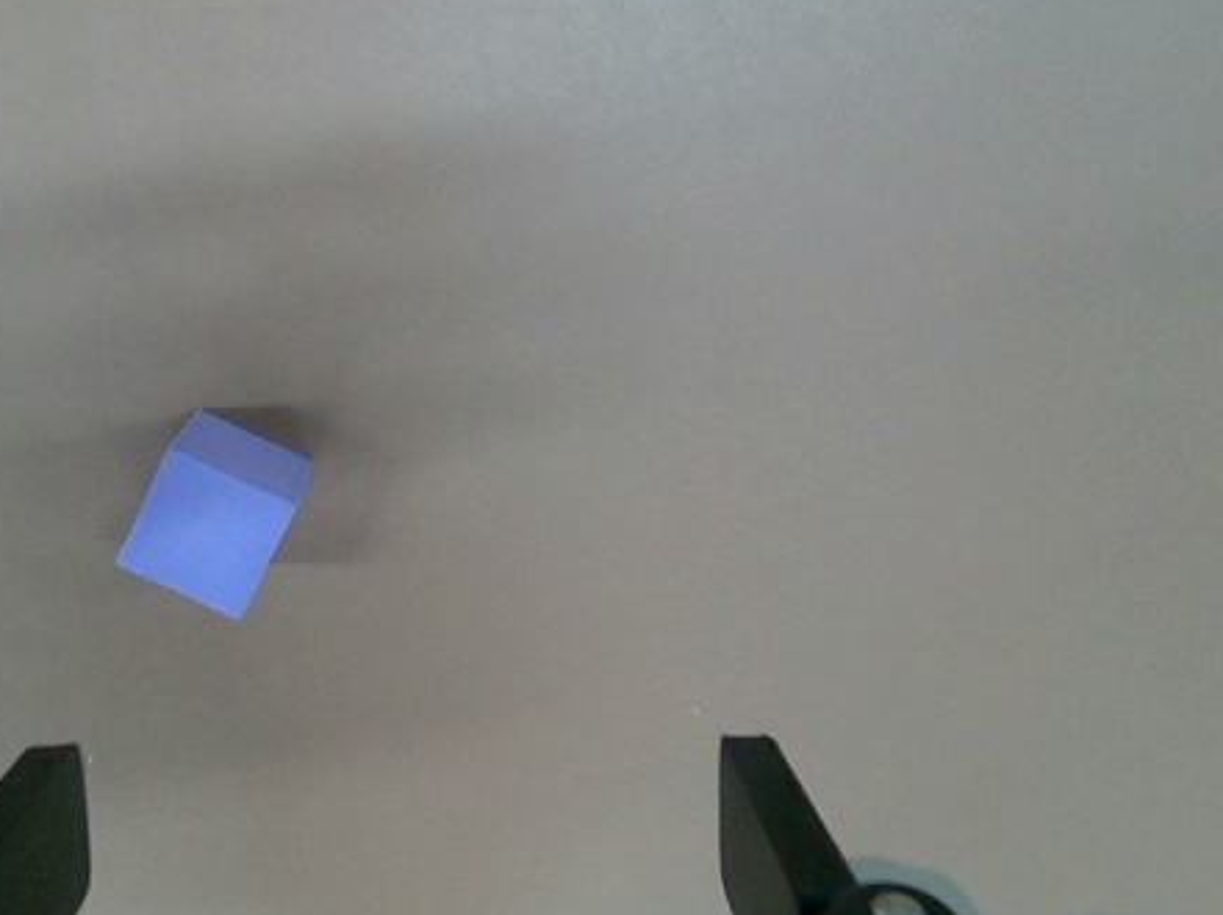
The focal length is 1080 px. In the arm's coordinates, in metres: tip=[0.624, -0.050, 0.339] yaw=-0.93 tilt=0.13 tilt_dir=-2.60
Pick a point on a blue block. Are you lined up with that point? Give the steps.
Blue block: pixel (226, 494)
Spot straight below the gripper: (453, 318)
Error right in the picture ≈ -0.097 m
Error up in the picture ≈ -0.063 m
Picture right, in the arm's axes = (cos(yaw), sin(yaw)) = (cos(-0.93), sin(-0.93)) = (0.598, -0.802)
Picture up, in the arm's axes = (-sin(yaw), cos(yaw)) = (0.802, 0.598)
Move = error right × picture right + error up × picture up = -0.097 × (0.598, -0.802) + (-0.063) × (0.802, 0.598) = (-0.109, 0.040) m
Goal = tip + move = (0.624, -0.050) + (-0.109, 0.040) = (0.515, -0.010) m
Length of the move = √((-0.109)² + 0.040²) = 0.116 m
Lined up (within 0.02 m)? 0.116 ≥ 0.02, so no
